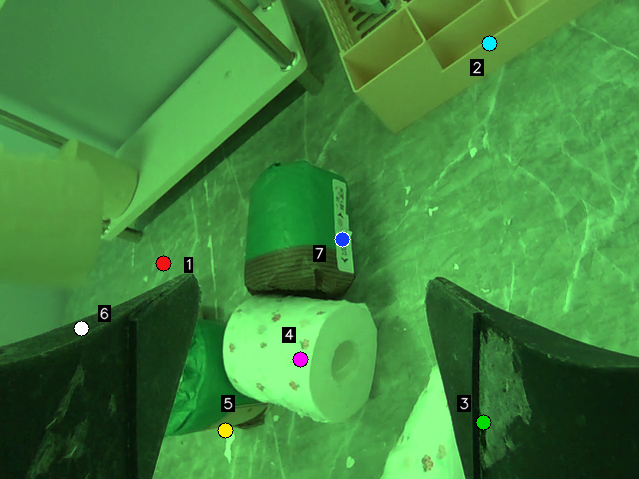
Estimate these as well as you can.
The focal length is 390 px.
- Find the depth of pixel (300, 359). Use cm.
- 33 centimetres.
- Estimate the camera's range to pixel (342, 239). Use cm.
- 40 centimetres.
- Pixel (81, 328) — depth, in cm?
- 9 centimetres.
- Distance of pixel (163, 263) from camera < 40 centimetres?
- No.
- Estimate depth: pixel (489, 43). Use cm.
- 39 centimetres.
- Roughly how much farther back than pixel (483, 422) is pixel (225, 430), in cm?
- 39 centimetres.
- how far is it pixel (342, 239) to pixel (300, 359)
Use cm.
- 13 centimetres.
